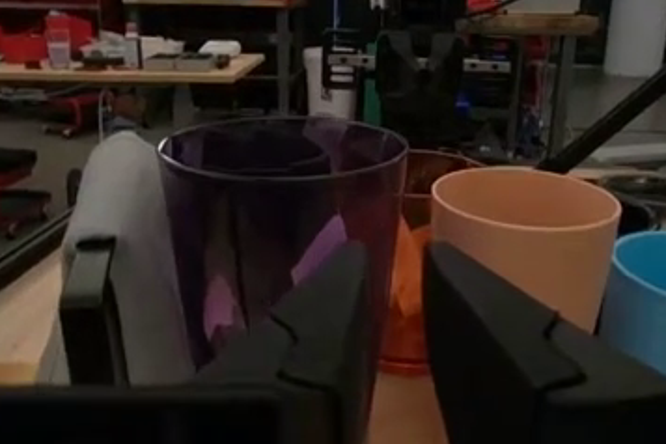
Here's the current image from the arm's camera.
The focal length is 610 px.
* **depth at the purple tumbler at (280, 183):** 177 mm.
